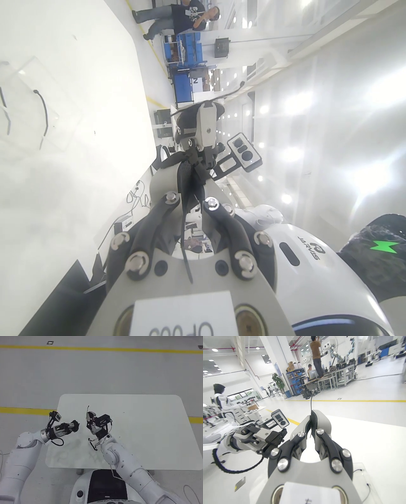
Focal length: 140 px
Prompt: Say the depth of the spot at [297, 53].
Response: Depth: 3.89 m.

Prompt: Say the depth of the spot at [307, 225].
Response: Depth: 4.32 m.

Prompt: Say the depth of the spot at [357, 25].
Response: Depth: 2.79 m.

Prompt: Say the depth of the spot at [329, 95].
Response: Depth: 3.40 m.

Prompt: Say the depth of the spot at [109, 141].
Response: Depth: 0.41 m.

